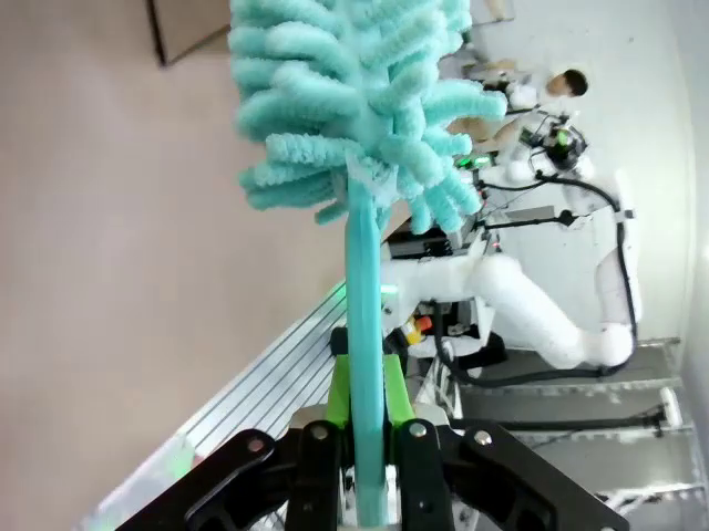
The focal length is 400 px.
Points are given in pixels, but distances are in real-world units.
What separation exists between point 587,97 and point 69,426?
3.843 meters

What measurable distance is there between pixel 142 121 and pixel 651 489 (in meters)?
3.435

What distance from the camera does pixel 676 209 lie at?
283.6 centimetres

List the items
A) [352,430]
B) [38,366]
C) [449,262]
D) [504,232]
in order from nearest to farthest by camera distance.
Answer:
[352,430]
[38,366]
[449,262]
[504,232]

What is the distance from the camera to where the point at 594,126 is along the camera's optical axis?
294.2 cm

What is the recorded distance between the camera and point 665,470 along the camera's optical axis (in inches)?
87.03

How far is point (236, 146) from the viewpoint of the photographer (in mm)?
482

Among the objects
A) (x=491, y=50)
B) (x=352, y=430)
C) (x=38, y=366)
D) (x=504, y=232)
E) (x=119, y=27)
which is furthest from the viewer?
(x=504, y=232)

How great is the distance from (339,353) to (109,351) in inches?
25.42

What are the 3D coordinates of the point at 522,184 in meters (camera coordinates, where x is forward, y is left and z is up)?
(1.976, -0.852, 0.530)

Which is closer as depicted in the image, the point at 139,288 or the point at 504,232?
the point at 139,288

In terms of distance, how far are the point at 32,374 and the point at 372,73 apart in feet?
1.094

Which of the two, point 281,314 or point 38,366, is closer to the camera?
point 38,366

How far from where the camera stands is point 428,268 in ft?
3.355

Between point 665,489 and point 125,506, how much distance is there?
3.302m

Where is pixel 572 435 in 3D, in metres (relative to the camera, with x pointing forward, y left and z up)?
(3.022, -1.847, -1.340)

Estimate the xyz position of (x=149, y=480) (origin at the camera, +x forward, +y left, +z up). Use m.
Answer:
(0.408, 0.266, -0.246)

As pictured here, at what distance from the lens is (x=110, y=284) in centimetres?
32.2

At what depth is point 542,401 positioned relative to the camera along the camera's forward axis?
11.674 ft

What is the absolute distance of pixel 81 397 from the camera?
282mm

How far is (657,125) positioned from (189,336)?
3836 mm

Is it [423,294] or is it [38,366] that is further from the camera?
[423,294]

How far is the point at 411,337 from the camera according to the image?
120.7 cm
